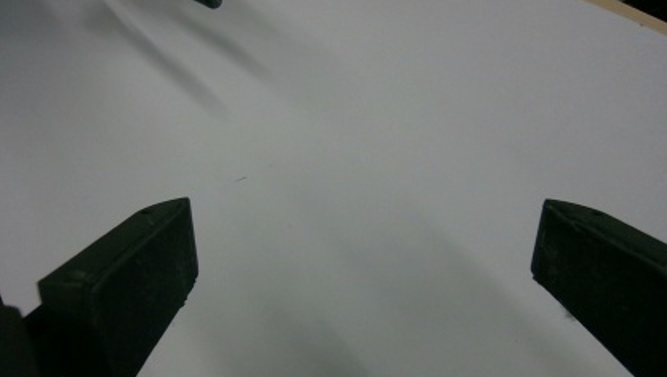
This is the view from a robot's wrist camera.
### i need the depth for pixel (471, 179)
21.1 centimeters

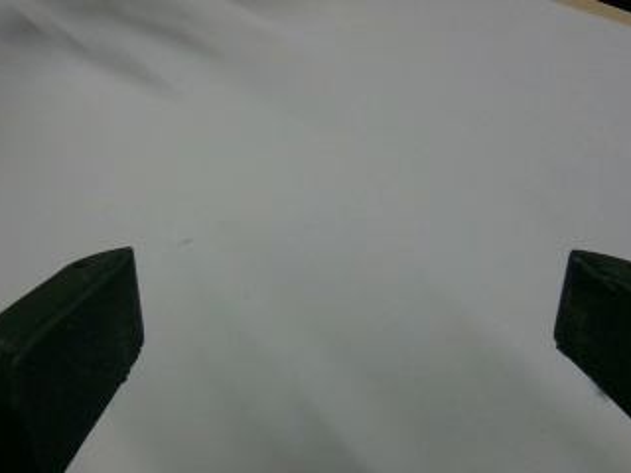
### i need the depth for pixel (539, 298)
18.6 centimeters

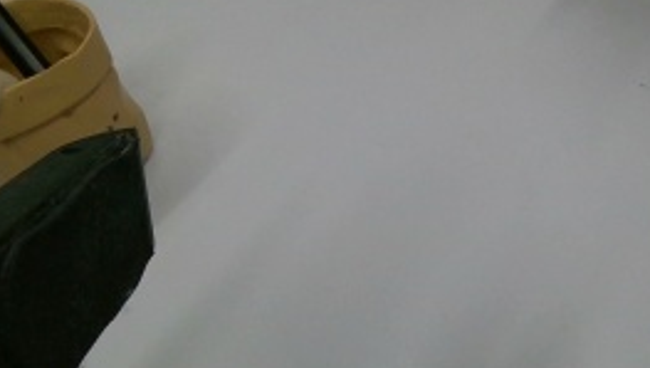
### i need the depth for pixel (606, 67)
29.2 centimeters

